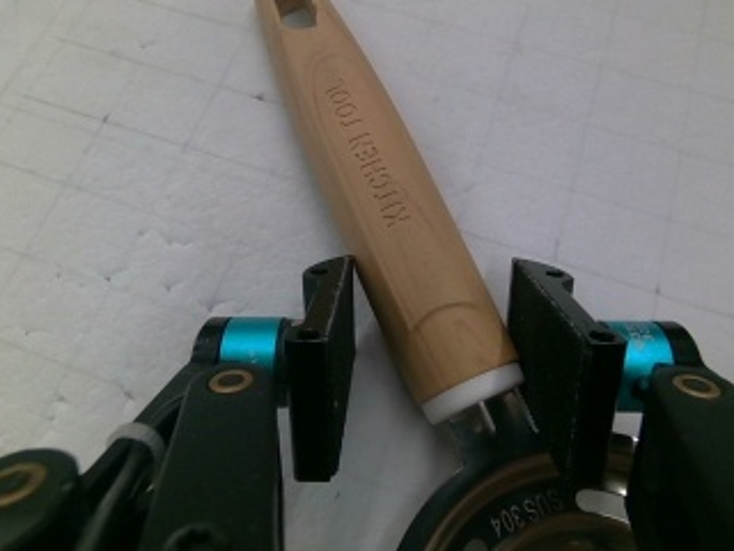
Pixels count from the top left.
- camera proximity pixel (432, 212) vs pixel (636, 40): Pixel (432, 212).
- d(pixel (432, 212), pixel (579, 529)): 6.1 centimeters.
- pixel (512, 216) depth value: 11.7 centimeters.
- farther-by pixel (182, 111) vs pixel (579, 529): 5.7 centimeters.
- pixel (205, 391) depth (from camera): 6.6 centimeters.
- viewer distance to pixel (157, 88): 13.3 centimeters.
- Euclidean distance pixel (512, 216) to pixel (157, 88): 9.8 centimeters.
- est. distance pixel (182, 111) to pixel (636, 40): 12.3 centimeters.
